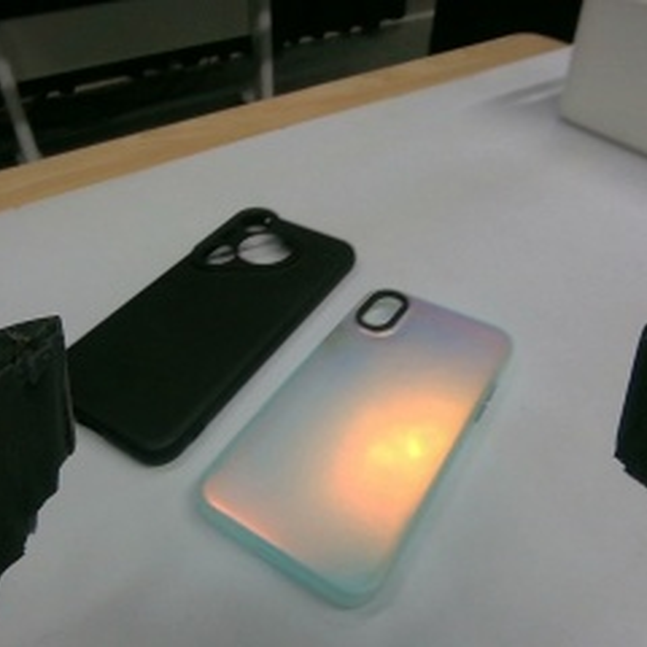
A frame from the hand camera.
The iridescent phone case at (316, 486) is where the black phone case at (171, 357) has to end up. Which way does it move, left or right?
right

Direction in the image for moving the black phone case at (171, 357) to the iridescent phone case at (316, 486)? Answer up or down.
down

Is the iridescent phone case at (316, 486) too wide to fit in a gripper that opens to 0.04 m? True or false?
true

